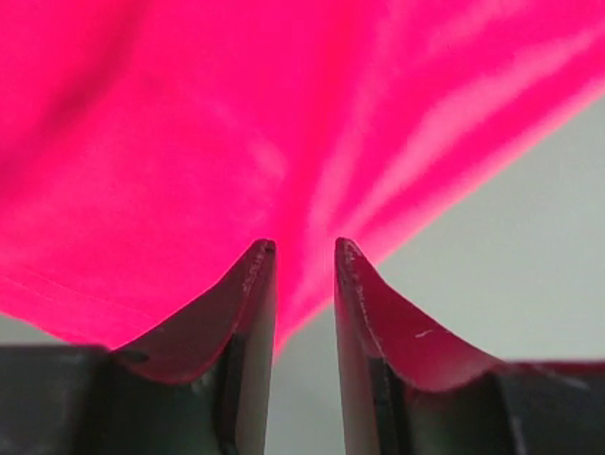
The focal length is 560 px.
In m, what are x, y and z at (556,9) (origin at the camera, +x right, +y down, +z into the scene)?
(0.070, -0.060, 0.149)

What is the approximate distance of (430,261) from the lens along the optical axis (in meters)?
0.211

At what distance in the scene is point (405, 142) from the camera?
6.87 inches

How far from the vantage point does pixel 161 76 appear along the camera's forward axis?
15.8 cm

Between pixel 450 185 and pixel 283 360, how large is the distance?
0.107 m

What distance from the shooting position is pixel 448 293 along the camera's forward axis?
0.222 m

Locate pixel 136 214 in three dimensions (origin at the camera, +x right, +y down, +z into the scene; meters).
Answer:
(-0.056, -0.005, 0.189)

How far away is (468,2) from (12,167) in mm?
146

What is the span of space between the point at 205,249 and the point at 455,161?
9.1 cm

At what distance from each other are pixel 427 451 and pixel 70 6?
143 millimetres

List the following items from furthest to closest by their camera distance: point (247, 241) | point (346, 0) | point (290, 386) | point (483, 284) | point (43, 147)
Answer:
point (290, 386) → point (483, 284) → point (247, 241) → point (43, 147) → point (346, 0)

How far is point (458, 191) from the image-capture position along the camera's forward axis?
0.620 ft

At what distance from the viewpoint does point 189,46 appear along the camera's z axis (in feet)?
0.501

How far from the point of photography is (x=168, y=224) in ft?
0.632

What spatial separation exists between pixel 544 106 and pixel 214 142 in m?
0.101

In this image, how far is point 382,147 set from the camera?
6.91 inches

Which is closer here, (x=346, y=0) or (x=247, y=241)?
(x=346, y=0)

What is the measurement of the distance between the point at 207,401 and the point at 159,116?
12.9 cm

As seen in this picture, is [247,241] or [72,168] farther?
[247,241]

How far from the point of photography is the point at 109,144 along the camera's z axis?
172 mm

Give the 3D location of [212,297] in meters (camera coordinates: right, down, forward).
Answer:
(-0.016, 0.013, 0.103)

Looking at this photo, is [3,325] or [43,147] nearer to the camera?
[43,147]

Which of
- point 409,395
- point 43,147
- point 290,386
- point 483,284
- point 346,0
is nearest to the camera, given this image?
point 409,395
